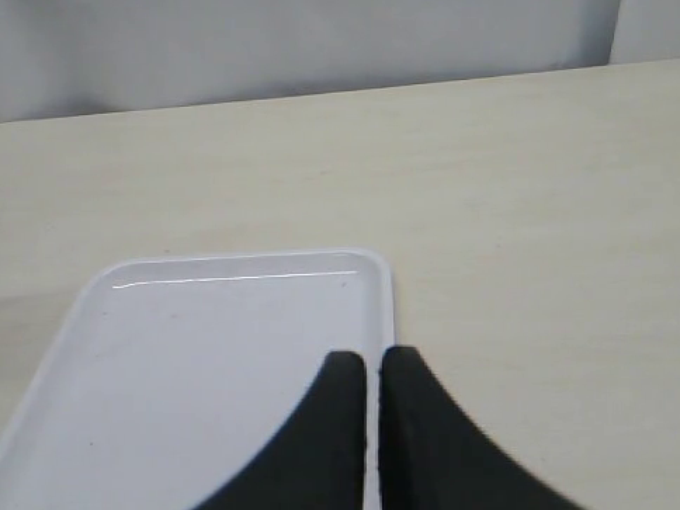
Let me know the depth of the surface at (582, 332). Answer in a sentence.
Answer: From where the picture was taken, the surface at (582, 332) is about 38.8 cm away.
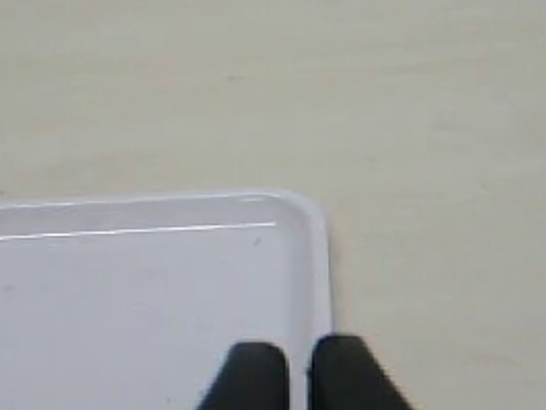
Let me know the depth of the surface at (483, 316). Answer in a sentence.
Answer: From where the picture was taken, the surface at (483, 316) is about 39.2 cm away.
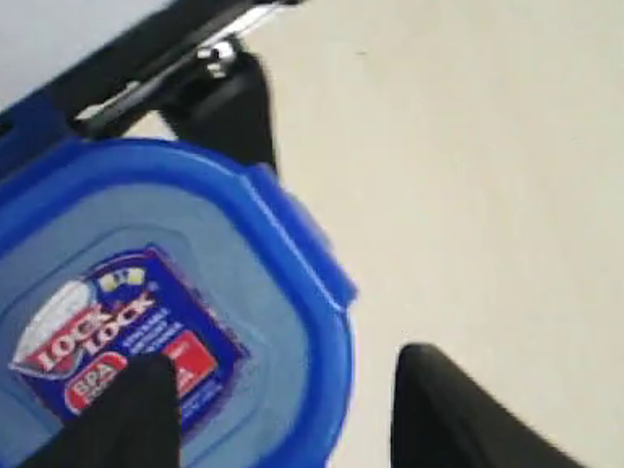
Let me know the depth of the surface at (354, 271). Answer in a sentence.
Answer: From where the picture was taken, the surface at (354, 271) is about 36.7 cm away.
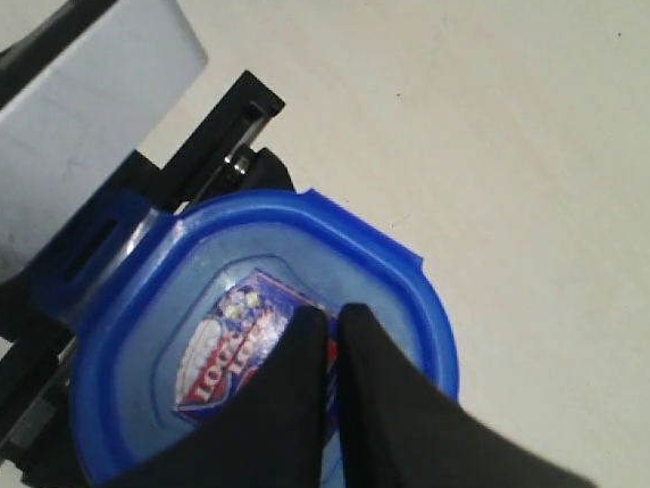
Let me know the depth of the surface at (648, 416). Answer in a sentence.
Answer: From where the picture was taken, the surface at (648, 416) is about 31.2 cm away.
